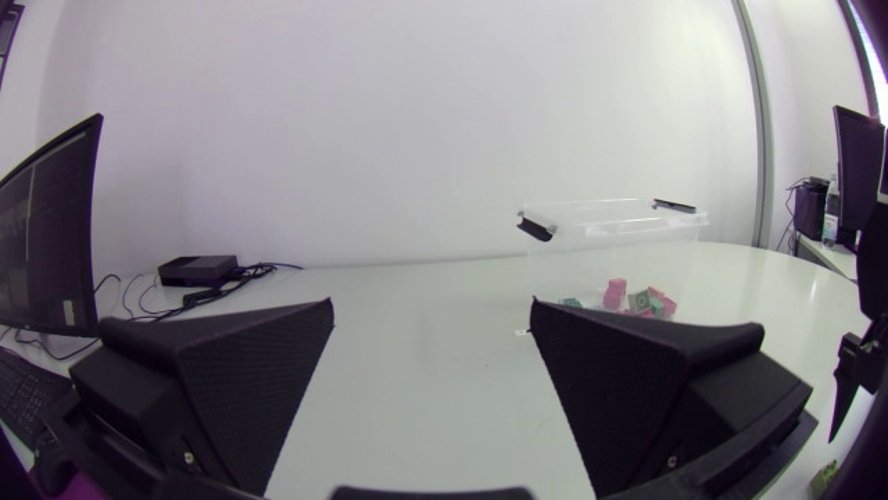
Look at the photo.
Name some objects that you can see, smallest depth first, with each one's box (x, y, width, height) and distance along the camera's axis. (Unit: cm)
clear plastic storage box: [520, 199, 189, 120]; 34.8 cm
pink block: [602, 289, 20, 21]; 36.5 cm
green block: [627, 290, 24, 24]; 37.1 cm

